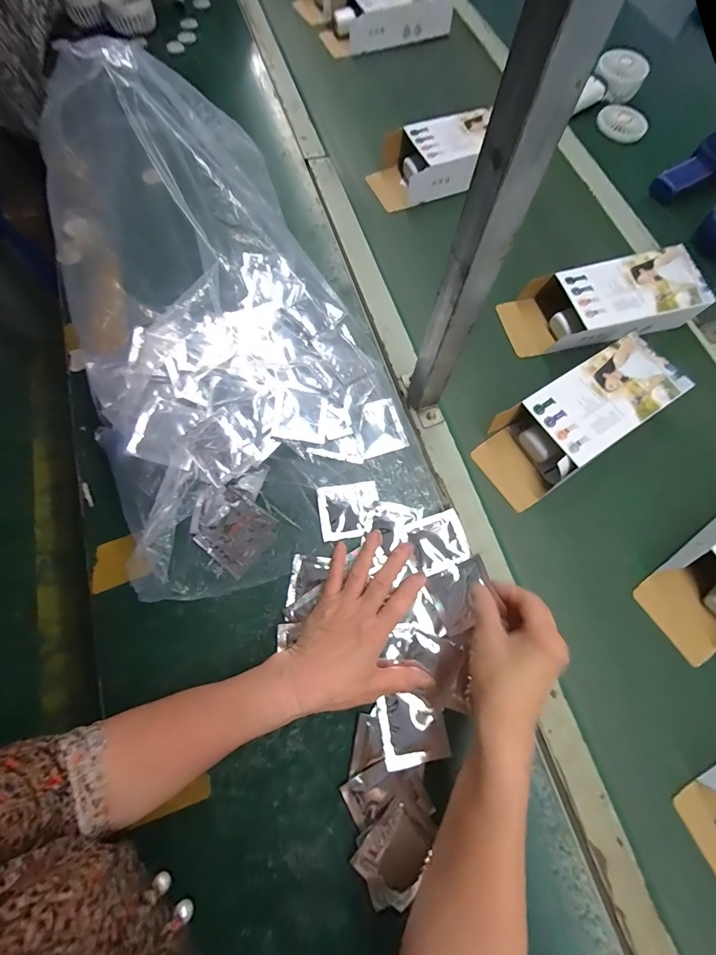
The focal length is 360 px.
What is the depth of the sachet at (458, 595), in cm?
38.7
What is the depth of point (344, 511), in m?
0.425
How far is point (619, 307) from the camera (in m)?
0.486
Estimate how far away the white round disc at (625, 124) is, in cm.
67.7
